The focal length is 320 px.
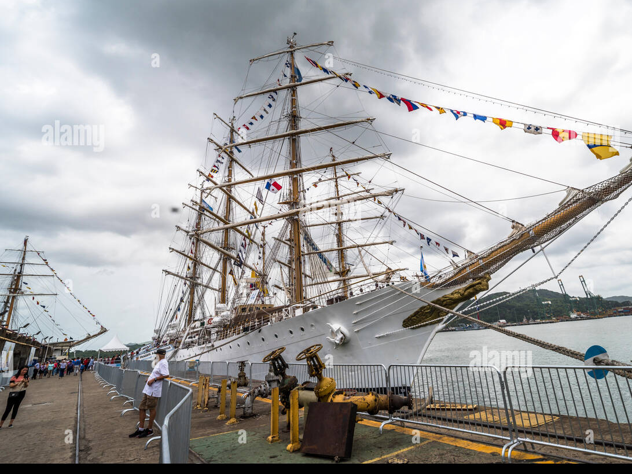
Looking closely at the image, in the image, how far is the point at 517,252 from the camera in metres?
9.78

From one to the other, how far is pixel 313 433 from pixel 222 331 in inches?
870

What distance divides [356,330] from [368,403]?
7.94 meters

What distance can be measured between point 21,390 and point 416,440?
29.9 feet

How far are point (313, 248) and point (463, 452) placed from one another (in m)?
28.0

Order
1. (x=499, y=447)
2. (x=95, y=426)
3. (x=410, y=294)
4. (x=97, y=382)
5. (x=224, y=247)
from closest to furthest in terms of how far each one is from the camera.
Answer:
(x=499, y=447), (x=95, y=426), (x=410, y=294), (x=97, y=382), (x=224, y=247)

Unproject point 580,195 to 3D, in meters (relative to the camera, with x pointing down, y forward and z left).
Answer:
(-1.03, 7.90, -6.69)

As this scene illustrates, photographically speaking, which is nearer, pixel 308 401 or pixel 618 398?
pixel 308 401

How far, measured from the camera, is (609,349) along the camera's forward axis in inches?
1300

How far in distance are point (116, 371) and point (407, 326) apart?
11.4 m

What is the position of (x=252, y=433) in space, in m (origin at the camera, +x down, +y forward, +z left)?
(3.70, 6.15, 1.18)

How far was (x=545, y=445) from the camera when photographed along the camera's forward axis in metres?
4.51

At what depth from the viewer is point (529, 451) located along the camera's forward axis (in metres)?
4.24

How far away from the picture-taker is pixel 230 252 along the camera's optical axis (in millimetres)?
35827

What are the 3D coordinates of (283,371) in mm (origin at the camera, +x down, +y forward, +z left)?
(2544, 6143, 600)

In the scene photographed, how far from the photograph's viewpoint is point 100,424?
7637 millimetres

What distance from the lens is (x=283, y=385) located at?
6.13 meters

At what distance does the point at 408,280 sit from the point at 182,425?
34.8 ft

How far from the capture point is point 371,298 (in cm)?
1306

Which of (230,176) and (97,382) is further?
(230,176)

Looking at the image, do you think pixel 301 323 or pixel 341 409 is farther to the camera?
pixel 301 323

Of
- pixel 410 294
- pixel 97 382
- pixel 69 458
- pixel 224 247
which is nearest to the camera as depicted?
pixel 69 458

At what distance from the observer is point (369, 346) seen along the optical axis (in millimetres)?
13358
